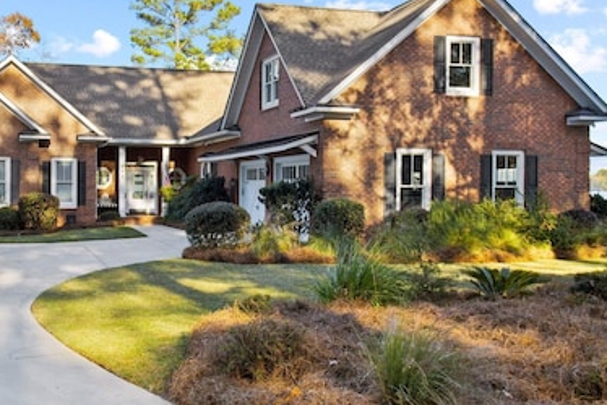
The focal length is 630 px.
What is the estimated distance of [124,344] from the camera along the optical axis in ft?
19.6

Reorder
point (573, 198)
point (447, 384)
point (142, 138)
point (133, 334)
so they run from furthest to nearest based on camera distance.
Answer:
point (142, 138) > point (573, 198) > point (133, 334) > point (447, 384)

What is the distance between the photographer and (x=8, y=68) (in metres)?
21.9

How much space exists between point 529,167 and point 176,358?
49.0ft

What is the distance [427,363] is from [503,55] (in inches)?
608

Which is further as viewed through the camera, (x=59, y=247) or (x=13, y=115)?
(x=13, y=115)

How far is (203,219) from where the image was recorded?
13.2 meters

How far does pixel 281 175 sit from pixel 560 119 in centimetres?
802

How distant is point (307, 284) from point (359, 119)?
8.02 meters

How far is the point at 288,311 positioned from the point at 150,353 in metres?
1.62

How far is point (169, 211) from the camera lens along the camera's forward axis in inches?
953

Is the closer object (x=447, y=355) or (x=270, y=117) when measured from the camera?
(x=447, y=355)

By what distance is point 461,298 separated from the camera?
7.84 m

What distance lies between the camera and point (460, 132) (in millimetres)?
17679

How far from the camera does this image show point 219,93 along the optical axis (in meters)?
29.2

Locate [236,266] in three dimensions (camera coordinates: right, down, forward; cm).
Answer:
(-127, 120, 1178)

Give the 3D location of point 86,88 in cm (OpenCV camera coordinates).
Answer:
(-958, -508, 2697)

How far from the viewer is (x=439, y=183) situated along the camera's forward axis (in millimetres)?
17387

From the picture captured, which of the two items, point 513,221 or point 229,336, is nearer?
point 229,336

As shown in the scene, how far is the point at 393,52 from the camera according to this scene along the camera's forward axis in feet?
55.8

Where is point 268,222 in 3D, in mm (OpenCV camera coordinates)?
(-909, 516, 16092)

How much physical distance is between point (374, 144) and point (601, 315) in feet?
33.6

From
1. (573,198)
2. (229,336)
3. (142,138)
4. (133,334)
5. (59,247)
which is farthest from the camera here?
(142,138)
